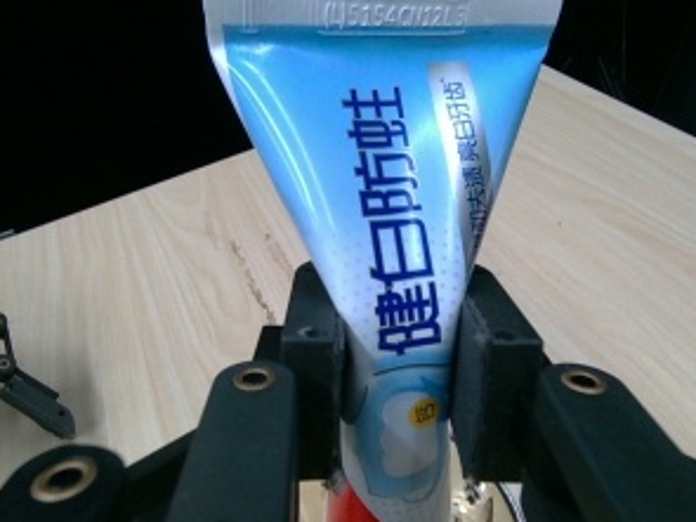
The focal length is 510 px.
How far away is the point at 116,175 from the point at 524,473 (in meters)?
0.561

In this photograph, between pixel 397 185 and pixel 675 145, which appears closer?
pixel 397 185

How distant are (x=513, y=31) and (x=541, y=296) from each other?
0.728 ft

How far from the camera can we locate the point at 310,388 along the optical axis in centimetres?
7.7

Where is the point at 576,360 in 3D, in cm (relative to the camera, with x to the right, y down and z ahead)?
(11.4, 4.9, 25.6)

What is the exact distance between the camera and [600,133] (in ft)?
1.290

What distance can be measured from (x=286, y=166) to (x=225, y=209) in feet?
1.010

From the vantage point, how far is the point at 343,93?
0.085 metres

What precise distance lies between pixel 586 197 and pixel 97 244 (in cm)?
34.5

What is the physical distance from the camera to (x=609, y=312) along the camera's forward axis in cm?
27.5

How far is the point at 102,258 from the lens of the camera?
0.359 meters

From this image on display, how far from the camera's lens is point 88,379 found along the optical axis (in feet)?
0.938

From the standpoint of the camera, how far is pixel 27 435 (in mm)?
264

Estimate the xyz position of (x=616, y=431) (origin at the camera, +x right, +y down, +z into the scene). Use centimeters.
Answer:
(3.2, 2.0, 6.1)

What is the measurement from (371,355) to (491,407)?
20mm

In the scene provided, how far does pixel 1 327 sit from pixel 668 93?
1.378m

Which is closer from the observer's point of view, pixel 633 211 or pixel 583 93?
pixel 633 211

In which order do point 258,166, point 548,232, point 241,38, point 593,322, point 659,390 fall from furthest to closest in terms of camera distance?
point 258,166
point 548,232
point 593,322
point 659,390
point 241,38

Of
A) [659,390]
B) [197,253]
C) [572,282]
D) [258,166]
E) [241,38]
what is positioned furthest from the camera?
[258,166]

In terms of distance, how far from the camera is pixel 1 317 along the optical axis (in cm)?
24.7

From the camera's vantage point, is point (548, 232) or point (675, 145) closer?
point (548, 232)

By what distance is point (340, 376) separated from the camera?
0.261 feet

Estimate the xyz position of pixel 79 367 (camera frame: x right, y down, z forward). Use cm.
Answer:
(-15.6, 6.1, 29.2)
